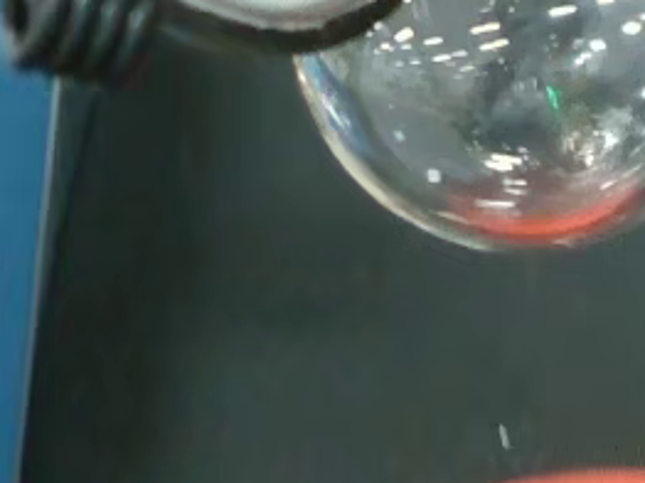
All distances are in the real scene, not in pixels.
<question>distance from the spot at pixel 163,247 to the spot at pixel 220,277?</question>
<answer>1.9 cm.</answer>
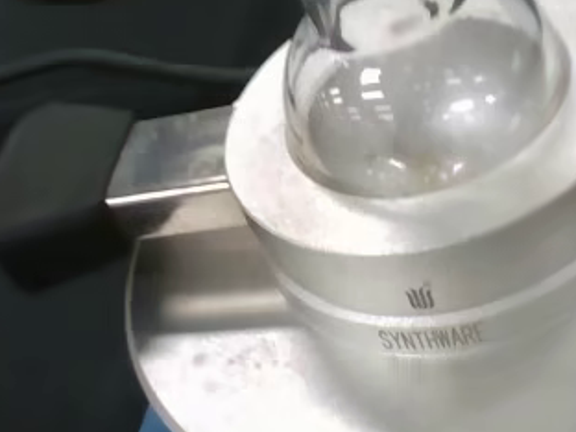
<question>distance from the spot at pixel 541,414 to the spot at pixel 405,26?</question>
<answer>6.8 cm.</answer>
